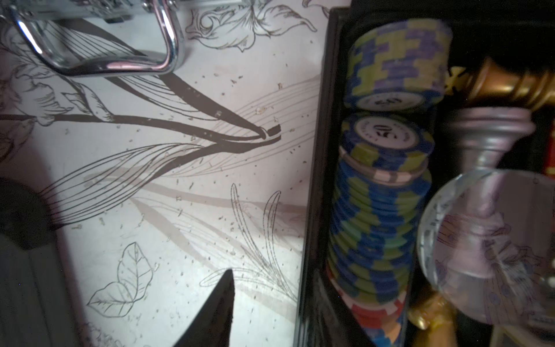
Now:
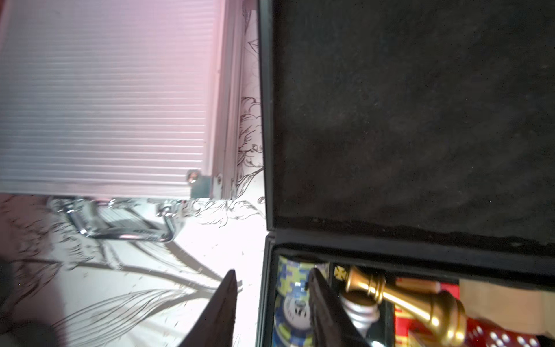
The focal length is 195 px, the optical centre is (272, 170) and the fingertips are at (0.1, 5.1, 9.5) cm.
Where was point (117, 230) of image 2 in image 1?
[95, 60]
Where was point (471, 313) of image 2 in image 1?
out of view
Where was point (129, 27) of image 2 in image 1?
out of view
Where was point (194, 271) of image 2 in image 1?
[209, 117]
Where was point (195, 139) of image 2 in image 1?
out of view
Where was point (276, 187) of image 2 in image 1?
out of view
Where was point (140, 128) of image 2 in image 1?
out of view
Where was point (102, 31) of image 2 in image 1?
out of view
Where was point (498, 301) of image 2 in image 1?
out of view
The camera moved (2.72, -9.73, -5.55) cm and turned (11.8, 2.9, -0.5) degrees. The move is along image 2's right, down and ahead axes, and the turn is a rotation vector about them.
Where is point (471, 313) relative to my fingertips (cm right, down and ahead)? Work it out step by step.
Same point in image 1: out of view, so can't triangulate
Estimated depth ~ 14.4 cm
Right of the camera ~ 14.7 cm
Down from the camera ~ 9.9 cm
From the fingertips = (right, down, depth) - fingertips = (14.7, 9.9, 14.4) - (0.1, 5.1, 9.5) = (14.6, 4.8, 4.9) cm
If I closed now, would that point be between the fingertips? no
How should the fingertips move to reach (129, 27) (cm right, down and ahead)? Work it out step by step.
Same point in image 1: out of view, so can't triangulate
Estimated depth ~ 15.9 cm
Right of the camera ~ -11.7 cm
Down from the camera ~ -10.9 cm
From the fingertips = (right, down, depth) - fingertips = (-11.7, -10.9, 15.9) - (0.1, 5.1, 9.5) = (-11.8, -16.0, 6.4) cm
If I closed now, would that point be between the fingertips? no
